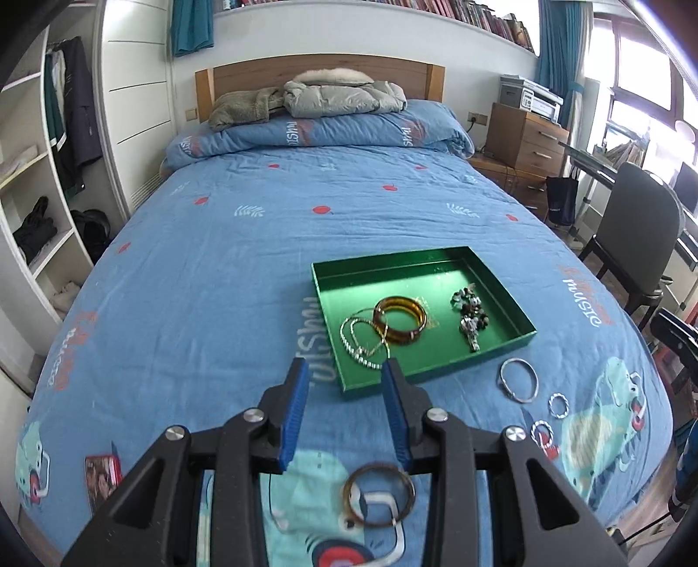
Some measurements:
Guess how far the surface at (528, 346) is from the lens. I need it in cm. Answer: 34.3
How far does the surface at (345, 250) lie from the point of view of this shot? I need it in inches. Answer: 19.6
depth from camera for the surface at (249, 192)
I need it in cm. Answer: 70.3
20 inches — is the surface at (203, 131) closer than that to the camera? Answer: Nope.
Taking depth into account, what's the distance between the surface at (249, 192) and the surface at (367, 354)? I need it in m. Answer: 0.608
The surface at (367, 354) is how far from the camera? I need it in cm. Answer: 33.3
